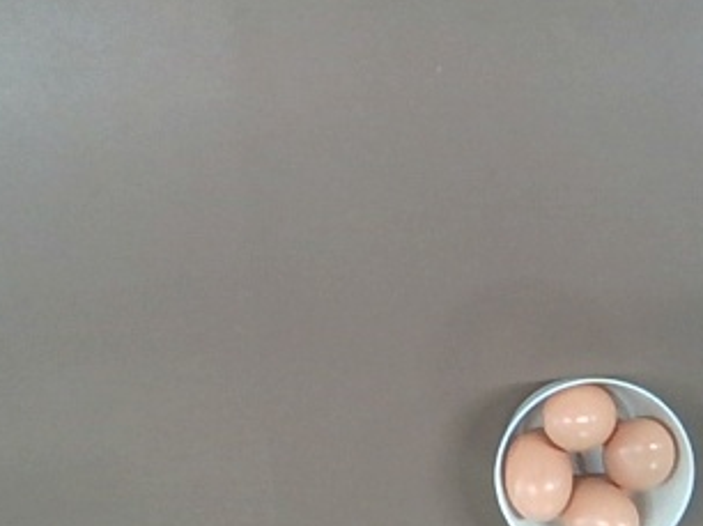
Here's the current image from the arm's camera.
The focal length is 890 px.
The true width of the orange-brown egg at [538, 469] is 4.1 cm.
Measured from the camera, the orange-brown egg at [538, 469] is 52.9 cm away.
The vector from the white bowl at [660, 506] to the orange-brown egg at [538, 469] has a length of 7.9 cm.
From the viewpoint of this photo, the white bowl at [660, 506] is 53.5 cm away.
